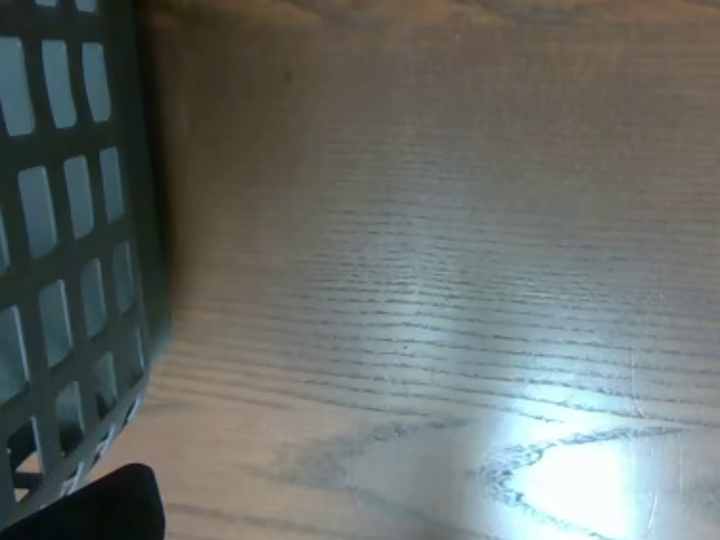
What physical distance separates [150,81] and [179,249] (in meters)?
0.07

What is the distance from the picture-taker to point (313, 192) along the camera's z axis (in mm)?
282

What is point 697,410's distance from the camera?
269 mm

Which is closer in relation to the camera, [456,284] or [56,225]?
[56,225]

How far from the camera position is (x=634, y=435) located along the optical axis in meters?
0.28

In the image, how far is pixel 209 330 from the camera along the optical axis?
0.32 metres

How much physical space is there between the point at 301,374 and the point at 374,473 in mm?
65

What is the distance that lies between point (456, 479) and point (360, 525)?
0.198ft

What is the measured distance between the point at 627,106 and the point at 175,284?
0.721 feet

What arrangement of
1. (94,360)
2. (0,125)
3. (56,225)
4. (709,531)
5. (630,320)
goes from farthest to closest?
(709,531) → (630,320) → (94,360) → (56,225) → (0,125)

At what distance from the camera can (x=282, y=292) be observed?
30.0cm

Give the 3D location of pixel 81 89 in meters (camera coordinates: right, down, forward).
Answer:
(-0.090, -0.059, 0.221)

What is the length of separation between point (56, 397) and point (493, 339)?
0.17m

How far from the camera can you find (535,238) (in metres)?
0.26

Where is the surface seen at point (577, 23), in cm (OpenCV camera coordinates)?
(8.5, -9.7, 23.6)

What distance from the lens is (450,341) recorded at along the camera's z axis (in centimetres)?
28.8

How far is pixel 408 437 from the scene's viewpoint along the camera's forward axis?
30.8 cm

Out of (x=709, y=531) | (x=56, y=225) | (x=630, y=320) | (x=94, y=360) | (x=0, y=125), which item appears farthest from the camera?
(x=709, y=531)

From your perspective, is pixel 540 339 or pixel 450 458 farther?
pixel 450 458

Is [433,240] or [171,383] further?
[171,383]

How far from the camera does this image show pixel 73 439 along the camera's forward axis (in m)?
0.23

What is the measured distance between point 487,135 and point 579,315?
90mm

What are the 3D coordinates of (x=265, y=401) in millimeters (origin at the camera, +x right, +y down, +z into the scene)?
(-46, 66, 321)
